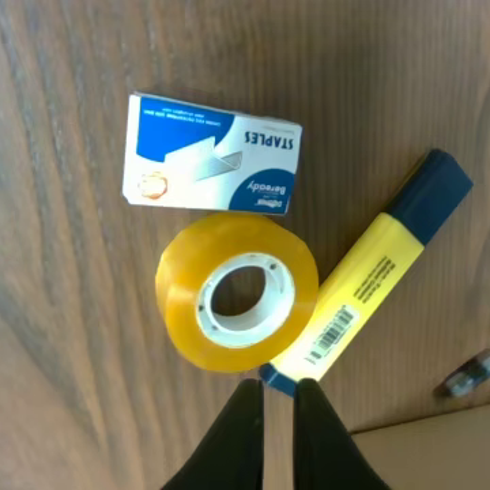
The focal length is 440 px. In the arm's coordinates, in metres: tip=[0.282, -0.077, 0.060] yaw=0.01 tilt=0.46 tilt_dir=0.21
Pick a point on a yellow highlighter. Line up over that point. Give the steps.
Yellow highlighter: pixel (373, 266)
Spot straight below the gripper: (198, 295)
Offset right in the picture ≈ 0.070 m
Offset up in the picture ≈ -0.004 m
Picture right, in the arm's axes = (cos(yaw), sin(yaw)) = (cos(0.01), sin(0.01)) = (1.000, 0.010)
Picture up, in the arm's axes = (-sin(yaw), cos(yaw)) = (-0.010, 1.000)
Move = offset right · picture right + offset up · picture up = 0.070 · (1.000, 0.010) + (-0.004) · (-0.010, 1.000) = (0.070, -0.003) m
Target = tip + move = (0.282, -0.077) + (0.070, -0.003) = (0.352, -0.080) m
Distance to move = √(0.070² + (-0.003)²) = 0.070 m
Lined up before the move (within 0.02 m)? 0.070 ≥ 0.02, so no
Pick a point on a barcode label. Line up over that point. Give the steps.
Barcode label: pixel (346, 315)
Spot straight below the gripper: (198, 295)
Offset right in the picture ≈ 0.060 m
Offset up in the picture ≈ -0.023 m
Picture right, in the arm's axes = (cos(yaw), sin(yaw)) = (cos(0.01), sin(0.01)) = (1.000, 0.010)
Picture up, in the arm's axes = (-sin(yaw), cos(yaw)) = (-0.010, 1.000)
Move = offset right · picture right + offset up · picture up = 0.060 · (1.000, 0.010) + (-0.023) · (-0.010, 1.000) = (0.060, -0.022) m
Target = tip + move = (0.282, -0.077) + (0.060, -0.022) = (0.342, -0.099) m
Distance to move = √(0.060² + (-0.022)²) = 0.064 m
Lined up before the move (within 0.02 m)? 0.064 ≥ 0.02, so no
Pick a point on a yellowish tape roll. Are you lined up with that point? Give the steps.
Yellowish tape roll: pixel (232, 242)
Spot straight below the gripper: (198, 295)
Offset right in the picture ≈ 0.012 m
Offset up in the picture ≈ 0.016 m
Picture right, in the arm's axes = (cos(yaw), sin(yaw)) = (cos(0.01), sin(0.01)) = (1.000, 0.010)
Picture up, in the arm's axes = (-sin(yaw), cos(yaw)) = (-0.010, 1.000)
Move = offset right · picture right + offset up · picture up = 0.012 · (1.000, 0.010) + 0.016 · (-0.010, 1.000) = (0.012, 0.016) m
Target = tip + move = (0.282, -0.077) + (0.012, 0.016) = (0.294, -0.061) m
Distance to move = √(0.012² + 0.016²) = 0.02000 m
Lined up (within 0.02 m)? 0.02000 ≥ 0.02, so no
